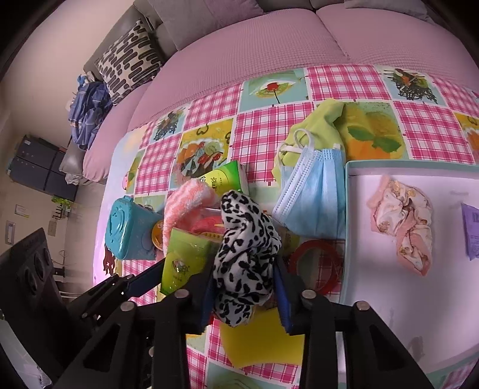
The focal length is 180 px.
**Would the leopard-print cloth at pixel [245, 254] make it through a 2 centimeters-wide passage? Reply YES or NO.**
NO

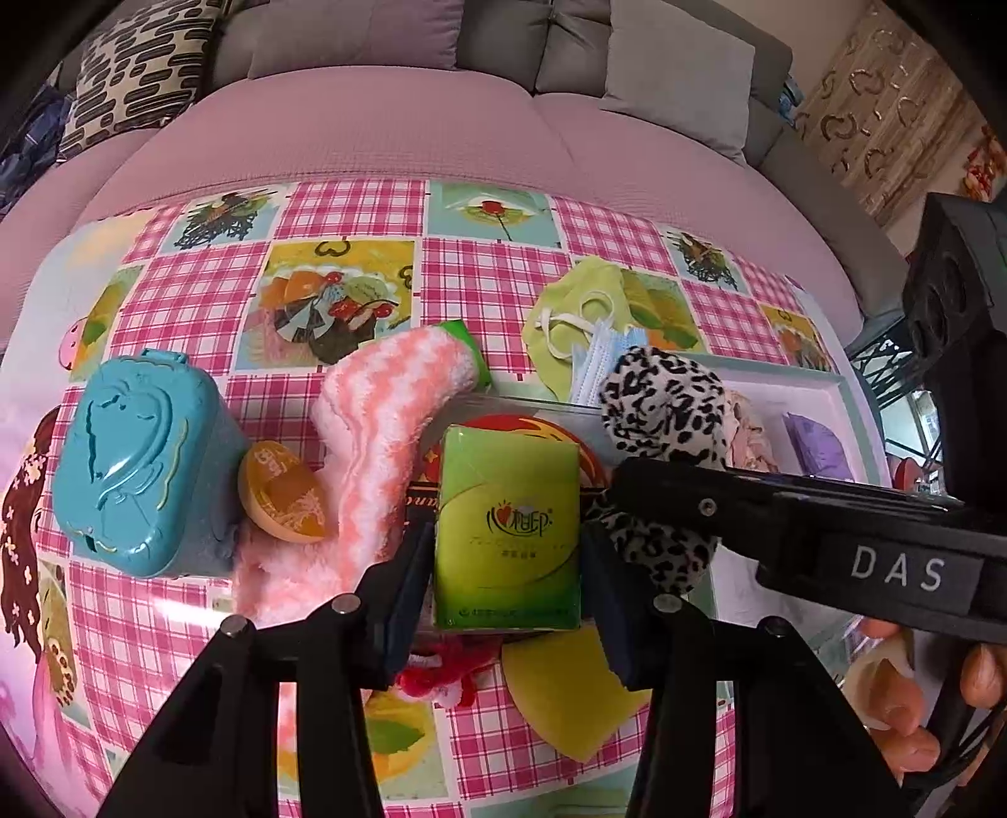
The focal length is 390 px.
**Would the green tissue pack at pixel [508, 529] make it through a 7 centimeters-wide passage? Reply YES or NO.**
YES

